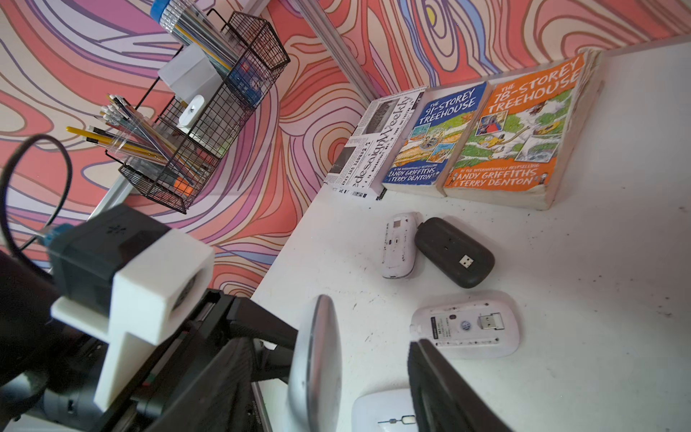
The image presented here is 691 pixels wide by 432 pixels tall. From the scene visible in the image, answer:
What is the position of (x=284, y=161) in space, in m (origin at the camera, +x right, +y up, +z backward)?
(-0.143, 0.146, -0.695)

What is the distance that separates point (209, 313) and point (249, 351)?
99 millimetres

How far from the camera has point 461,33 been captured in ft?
1.531

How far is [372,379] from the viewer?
0.332 metres

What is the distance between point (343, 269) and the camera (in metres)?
0.478

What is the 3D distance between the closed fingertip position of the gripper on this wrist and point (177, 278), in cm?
7.0

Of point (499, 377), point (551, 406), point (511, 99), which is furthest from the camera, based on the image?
point (511, 99)

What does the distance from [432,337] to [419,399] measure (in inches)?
9.40

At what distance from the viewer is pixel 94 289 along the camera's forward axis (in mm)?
98

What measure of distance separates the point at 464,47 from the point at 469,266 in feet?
1.403

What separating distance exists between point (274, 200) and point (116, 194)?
1.129ft

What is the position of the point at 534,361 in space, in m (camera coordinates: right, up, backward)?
(0.196, -0.133, -0.235)

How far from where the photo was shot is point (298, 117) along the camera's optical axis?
2.256ft

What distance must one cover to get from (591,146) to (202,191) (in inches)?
28.19

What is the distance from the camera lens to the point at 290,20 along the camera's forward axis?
2.043ft

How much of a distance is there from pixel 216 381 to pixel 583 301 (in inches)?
12.67

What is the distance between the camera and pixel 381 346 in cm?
34.7

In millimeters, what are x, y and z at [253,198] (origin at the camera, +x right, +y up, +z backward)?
(-224, 44, -672)

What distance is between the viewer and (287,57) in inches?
19.60

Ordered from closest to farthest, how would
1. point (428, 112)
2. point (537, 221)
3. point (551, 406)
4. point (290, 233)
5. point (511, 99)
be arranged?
point (551, 406) → point (537, 221) → point (511, 99) → point (428, 112) → point (290, 233)

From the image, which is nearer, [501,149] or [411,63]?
[501,149]

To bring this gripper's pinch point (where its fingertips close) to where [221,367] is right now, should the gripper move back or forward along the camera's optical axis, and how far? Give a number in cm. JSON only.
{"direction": "back", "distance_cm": 2.4}

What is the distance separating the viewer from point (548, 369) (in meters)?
0.226

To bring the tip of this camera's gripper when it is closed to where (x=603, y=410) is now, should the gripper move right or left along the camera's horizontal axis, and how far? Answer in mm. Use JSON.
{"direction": "right", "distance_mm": 217}

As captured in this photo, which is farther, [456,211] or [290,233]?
[290,233]

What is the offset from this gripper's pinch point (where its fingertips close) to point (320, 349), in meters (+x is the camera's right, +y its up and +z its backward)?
(-0.006, -0.004, -0.011)
